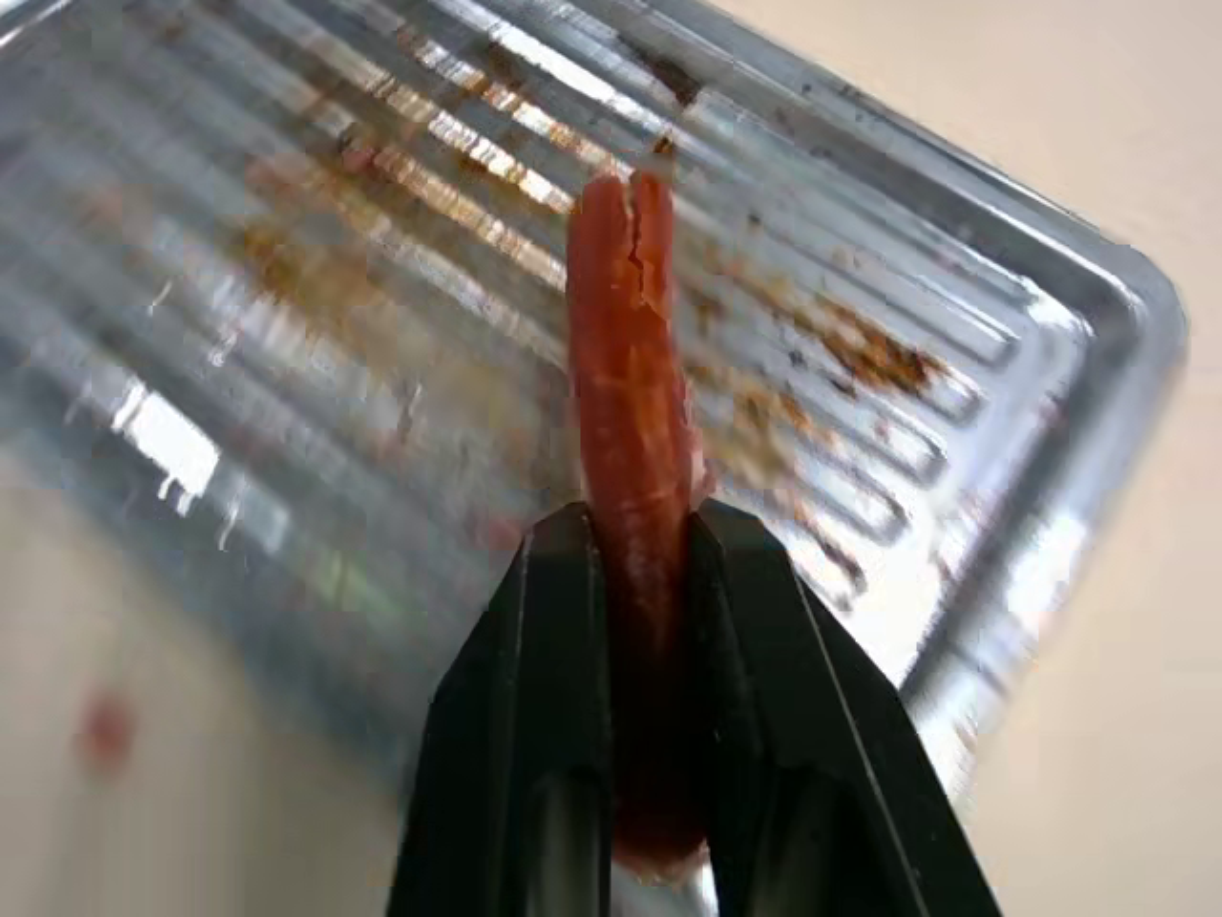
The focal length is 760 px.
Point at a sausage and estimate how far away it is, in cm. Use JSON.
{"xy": [632, 402], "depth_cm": 8.8}
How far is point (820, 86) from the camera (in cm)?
15.6
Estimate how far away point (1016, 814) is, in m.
0.12
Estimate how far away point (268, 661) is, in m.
0.12
